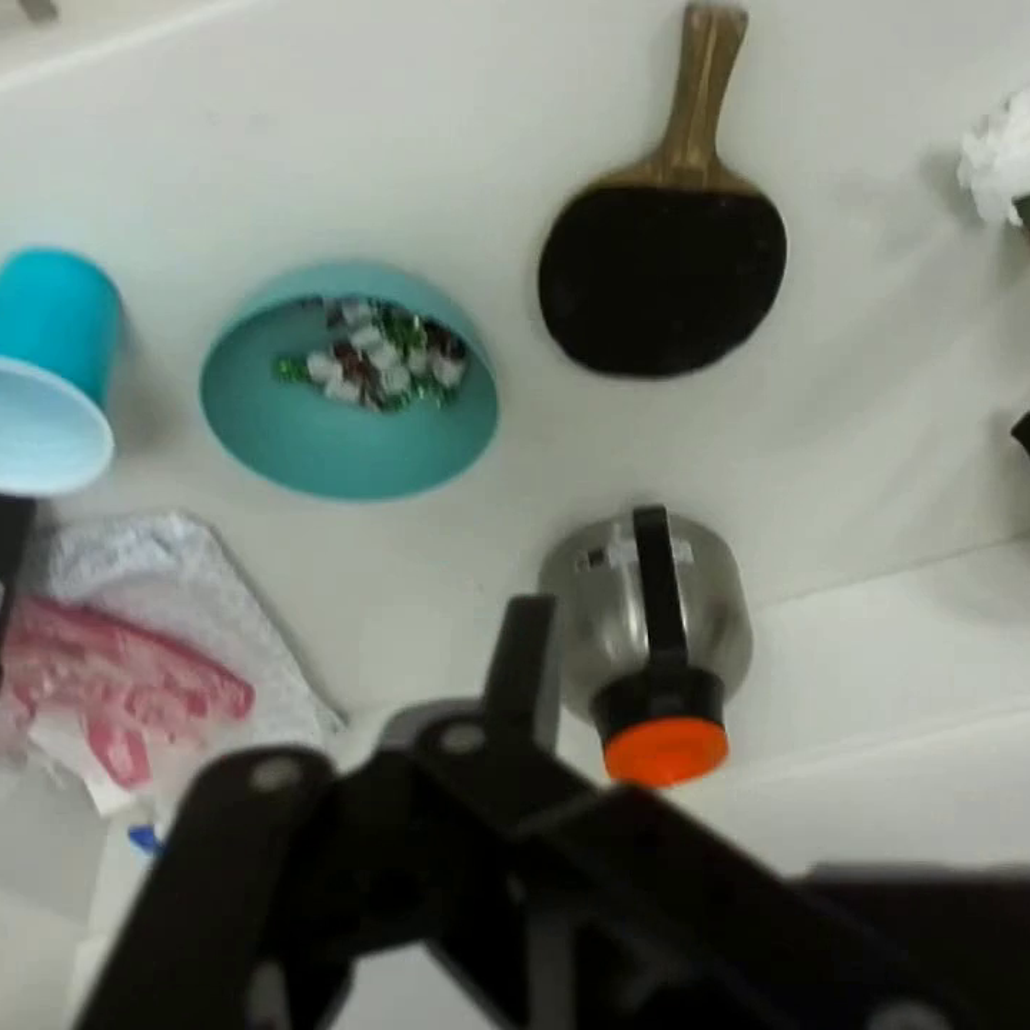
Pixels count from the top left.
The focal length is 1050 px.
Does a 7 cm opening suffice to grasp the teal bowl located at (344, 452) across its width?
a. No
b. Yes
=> a
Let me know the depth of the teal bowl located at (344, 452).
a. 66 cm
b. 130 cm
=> a
